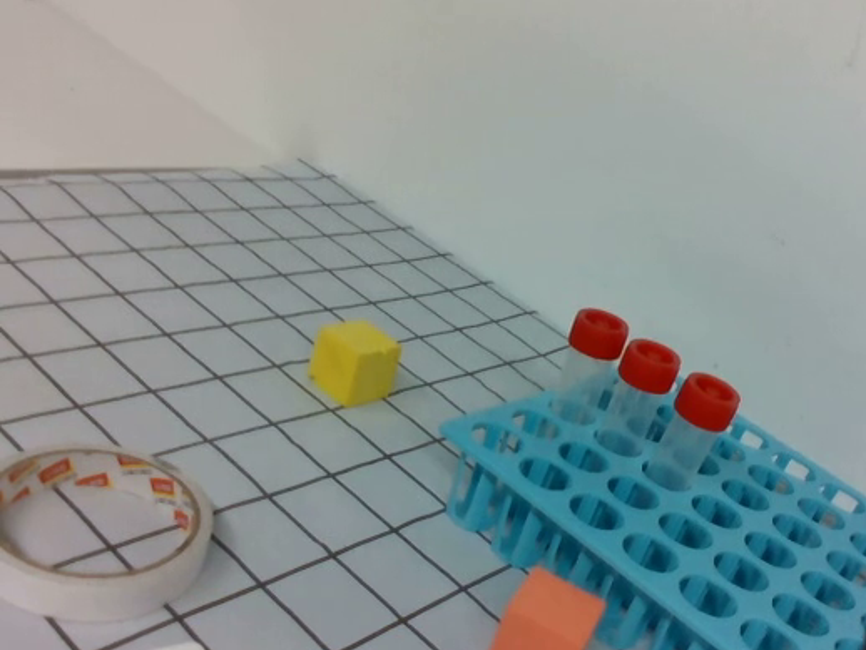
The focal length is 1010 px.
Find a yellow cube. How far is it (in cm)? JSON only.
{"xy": [355, 356], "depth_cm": 54.5}
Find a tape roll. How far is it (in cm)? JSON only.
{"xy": [30, 585], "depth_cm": 37.2}
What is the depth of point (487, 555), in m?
0.492
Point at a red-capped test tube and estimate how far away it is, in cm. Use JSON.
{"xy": [708, 401], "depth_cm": 48.3}
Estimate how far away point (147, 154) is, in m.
0.797
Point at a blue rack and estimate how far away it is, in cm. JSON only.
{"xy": [753, 577], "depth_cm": 47.4}
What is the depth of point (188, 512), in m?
0.433
